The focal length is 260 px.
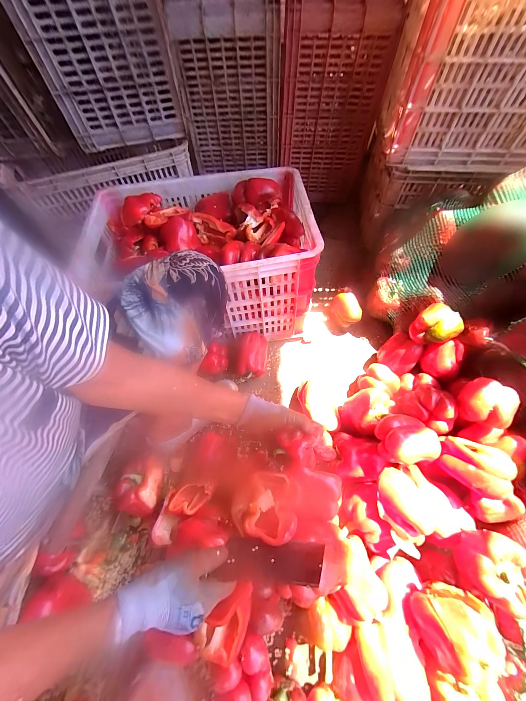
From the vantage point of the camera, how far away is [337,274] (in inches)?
34.40

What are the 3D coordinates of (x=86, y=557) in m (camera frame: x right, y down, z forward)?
(-0.372, 0.435, 0.541)

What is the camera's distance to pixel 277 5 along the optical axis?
25.68 inches

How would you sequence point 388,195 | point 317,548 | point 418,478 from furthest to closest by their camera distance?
point 388,195, point 418,478, point 317,548

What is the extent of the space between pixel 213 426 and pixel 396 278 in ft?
2.015

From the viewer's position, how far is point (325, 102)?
0.782m

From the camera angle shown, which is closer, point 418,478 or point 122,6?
point 418,478

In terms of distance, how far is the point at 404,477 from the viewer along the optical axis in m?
0.465

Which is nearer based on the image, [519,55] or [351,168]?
[519,55]

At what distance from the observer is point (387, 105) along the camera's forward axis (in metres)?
0.718

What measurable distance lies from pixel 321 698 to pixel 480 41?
1217 millimetres

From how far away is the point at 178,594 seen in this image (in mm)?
310

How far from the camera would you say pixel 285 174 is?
685 mm

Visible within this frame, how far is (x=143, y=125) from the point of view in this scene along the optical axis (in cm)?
70.3

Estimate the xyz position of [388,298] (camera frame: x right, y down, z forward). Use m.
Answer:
(0.331, -0.137, 0.679)

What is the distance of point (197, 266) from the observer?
38.0cm

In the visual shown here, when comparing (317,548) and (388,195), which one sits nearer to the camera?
(317,548)

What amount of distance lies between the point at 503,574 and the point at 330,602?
10.66 inches

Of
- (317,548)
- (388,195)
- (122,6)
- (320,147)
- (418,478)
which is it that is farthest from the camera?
(320,147)

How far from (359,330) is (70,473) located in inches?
28.84

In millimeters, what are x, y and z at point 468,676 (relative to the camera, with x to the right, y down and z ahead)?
(275, 436, 345)

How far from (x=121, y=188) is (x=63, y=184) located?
177 mm

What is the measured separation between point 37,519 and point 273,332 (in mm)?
583
